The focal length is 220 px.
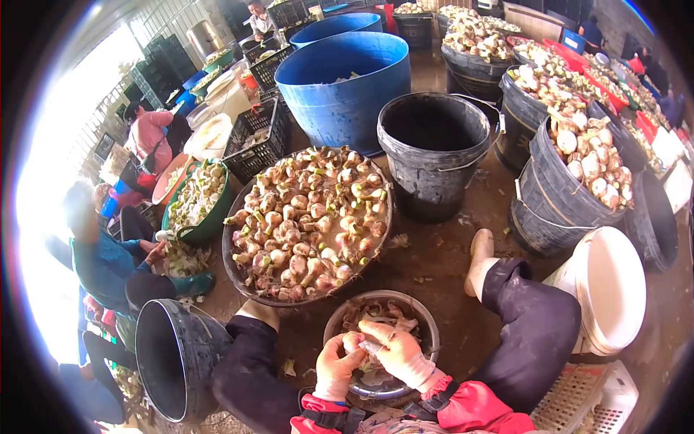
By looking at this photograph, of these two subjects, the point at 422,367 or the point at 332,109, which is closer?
the point at 422,367

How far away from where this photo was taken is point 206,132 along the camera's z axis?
1101 mm

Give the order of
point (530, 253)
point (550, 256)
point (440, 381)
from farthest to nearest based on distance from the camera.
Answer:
point (530, 253) > point (550, 256) > point (440, 381)

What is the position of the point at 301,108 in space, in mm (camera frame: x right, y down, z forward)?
(-266, -462, 789)

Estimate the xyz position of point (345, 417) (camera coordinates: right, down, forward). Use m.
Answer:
(-0.039, 0.350, 0.290)

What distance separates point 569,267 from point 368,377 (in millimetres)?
631

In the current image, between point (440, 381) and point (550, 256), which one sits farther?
point (550, 256)

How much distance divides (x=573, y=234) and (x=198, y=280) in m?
1.42

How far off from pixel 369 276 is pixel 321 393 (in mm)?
472

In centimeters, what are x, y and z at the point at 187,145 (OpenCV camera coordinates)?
(-127.4, -55.1, 113.2)

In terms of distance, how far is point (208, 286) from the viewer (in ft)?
2.72

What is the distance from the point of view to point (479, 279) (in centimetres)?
56.2

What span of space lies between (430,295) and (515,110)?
0.74 metres

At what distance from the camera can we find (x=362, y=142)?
0.90 metres

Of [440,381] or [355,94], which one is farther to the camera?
[355,94]

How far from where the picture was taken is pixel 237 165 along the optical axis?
1005 mm

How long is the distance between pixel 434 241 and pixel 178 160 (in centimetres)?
198.4

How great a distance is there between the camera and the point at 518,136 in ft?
2.33

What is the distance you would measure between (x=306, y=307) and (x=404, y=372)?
0.50m

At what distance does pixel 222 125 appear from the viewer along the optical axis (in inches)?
41.12

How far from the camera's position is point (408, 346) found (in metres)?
0.33

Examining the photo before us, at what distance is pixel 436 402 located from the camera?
26.7 cm

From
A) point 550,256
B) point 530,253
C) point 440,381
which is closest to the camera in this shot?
point 440,381
